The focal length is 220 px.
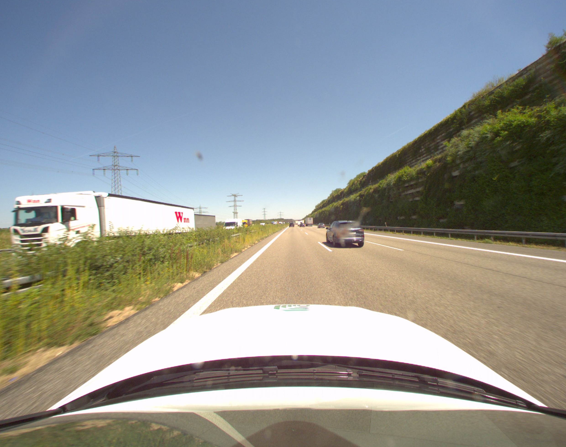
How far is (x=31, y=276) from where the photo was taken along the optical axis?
12.4ft

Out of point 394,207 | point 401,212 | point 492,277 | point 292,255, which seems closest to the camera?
point 492,277

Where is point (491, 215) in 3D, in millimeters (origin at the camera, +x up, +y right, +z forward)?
(642, 16538, 17038)

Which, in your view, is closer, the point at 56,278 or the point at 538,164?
the point at 56,278

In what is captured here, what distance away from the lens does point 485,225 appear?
1781cm

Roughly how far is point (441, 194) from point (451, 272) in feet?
73.4

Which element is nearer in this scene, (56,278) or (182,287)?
(56,278)

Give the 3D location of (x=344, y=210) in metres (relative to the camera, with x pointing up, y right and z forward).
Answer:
(3.99, 19.81, 70.12)

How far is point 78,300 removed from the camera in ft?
11.2

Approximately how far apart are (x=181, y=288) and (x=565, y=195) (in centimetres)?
2127

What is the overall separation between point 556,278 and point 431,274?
280cm

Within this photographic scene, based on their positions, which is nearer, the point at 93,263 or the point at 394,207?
the point at 93,263

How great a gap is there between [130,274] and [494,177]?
24622mm

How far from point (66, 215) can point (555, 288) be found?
22111mm

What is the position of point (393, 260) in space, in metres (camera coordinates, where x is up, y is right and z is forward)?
(-1.41, 4.33, 8.55)

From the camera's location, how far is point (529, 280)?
5.30m

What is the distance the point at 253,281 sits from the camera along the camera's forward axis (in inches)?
235

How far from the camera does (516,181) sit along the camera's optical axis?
15.6 meters

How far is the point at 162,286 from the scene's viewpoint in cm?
514

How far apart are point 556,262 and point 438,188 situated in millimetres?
20202

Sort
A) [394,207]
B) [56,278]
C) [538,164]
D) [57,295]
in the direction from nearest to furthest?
[57,295], [56,278], [538,164], [394,207]

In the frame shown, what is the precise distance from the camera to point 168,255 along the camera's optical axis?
6963 mm

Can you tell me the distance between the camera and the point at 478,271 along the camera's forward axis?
628 cm
